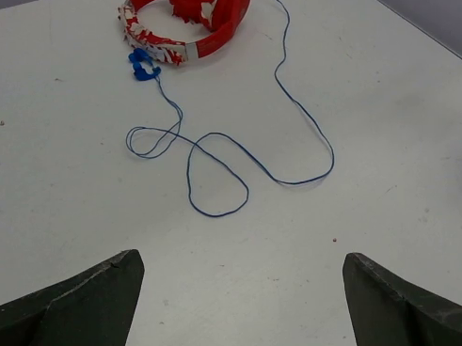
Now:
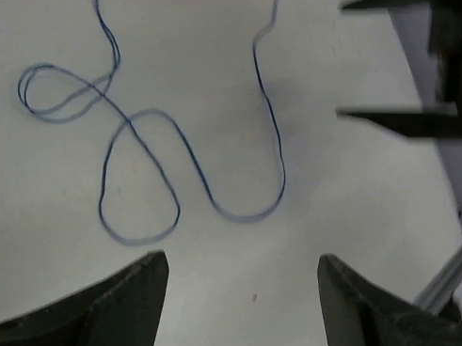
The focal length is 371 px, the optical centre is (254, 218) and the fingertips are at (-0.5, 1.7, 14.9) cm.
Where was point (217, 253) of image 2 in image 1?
[289, 212]
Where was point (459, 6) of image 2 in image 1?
out of view
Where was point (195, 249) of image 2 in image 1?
[268, 212]
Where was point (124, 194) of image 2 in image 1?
[204, 188]
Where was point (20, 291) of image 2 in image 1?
[151, 255]
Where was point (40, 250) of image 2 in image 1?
[159, 230]
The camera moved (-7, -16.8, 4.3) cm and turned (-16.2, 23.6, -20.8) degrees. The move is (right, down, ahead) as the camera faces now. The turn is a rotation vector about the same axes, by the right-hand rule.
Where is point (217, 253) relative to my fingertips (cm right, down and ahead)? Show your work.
Same point in image 1: (289, 212)
Lens distortion: small
Without the rotation = (289, 212) rotated by (16.2, -23.6, 20.8) degrees = (153, 86)
Shift in y = 86 - 253 = -167 px
Pixels from centre = 86 - 218 = -132 px
Depth = (focal length * move down - pixels from centre * move ahead) / shift = (371 * (-16.8) - (-132) * 4.3) / (-167) = (-6232.8 - (-567.6)) / (-167) = -5665.2 / (-167) = 33.9 cm
Right of the camera = (x - centre x) * depth / focal length = (217 - 254) * 33.9 / 371 = -3.4 cm
Down from the camera = (y - centre y) * depth / focal length = (253 - 218) * 33.9 / 371 = 3.2 cm
Offset = (right, down, depth) - fingertips = (-3.4, 3.2, 33.9) - (-0.5, 1.7, 14.9) = (-2.9, 1.5, 19.0) cm
Between the fingers? no
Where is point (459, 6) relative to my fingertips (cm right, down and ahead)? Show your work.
Same point in image 1: out of view, so can't triangulate
Estimated depth ~ 26.4 cm
Right of the camera ~ 14.8 cm
Down from the camera ~ -15.4 cm
Offset = (right, down, depth) - fingertips = (14.8, -15.4, 26.4) - (-0.5, 1.7, 14.9) = (15.3, -17.1, 11.5) cm
Between the fingers? no
